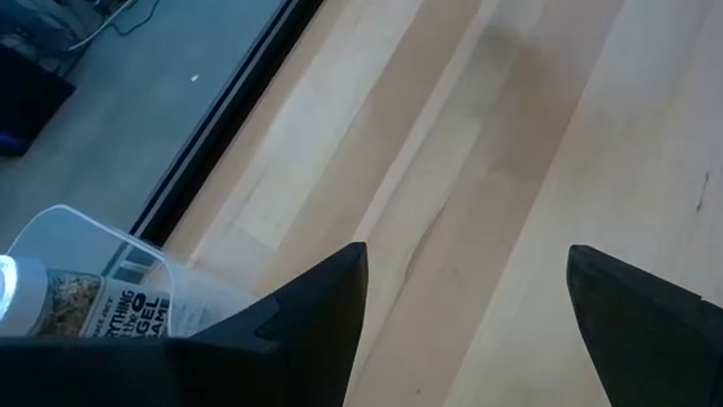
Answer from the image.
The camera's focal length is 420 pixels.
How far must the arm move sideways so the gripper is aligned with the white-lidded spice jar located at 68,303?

Left: 17.4 centimetres.

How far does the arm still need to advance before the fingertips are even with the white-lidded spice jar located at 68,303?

6.7 centimetres.

